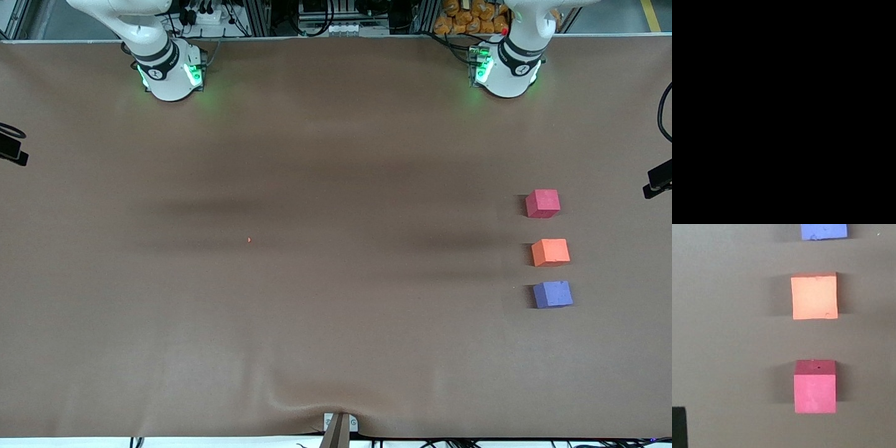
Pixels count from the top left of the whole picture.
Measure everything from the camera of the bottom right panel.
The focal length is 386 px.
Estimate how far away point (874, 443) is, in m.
0.629
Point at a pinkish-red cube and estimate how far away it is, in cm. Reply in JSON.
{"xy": [815, 388], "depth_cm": 55.5}
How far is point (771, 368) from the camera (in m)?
0.610
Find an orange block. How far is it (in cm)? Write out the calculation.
Position in the image: (814, 296)
Endpoints: (813, 274), (815, 319)
Size in pixels = sqrt((815 - 813)**2 + (319 - 274)**2) = 45 px
True size ~ 6.2 cm
Distance = focal length * true size / size in pixels = 386 * 6.2 / 45 = 53.2 cm
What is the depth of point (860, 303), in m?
0.595
